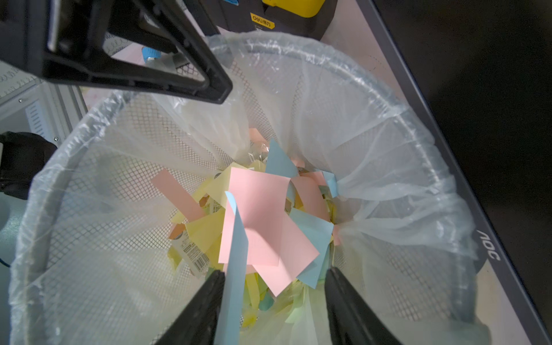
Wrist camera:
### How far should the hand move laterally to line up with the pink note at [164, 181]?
left by 10.7 cm

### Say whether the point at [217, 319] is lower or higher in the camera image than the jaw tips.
lower

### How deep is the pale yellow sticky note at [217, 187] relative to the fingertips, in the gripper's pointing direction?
13.8 cm

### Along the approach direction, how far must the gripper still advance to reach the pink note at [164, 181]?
9.7 cm

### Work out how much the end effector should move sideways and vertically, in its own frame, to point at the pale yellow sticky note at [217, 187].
left by 7.0 cm; down by 3.6 cm

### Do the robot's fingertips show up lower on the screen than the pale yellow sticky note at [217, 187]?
yes

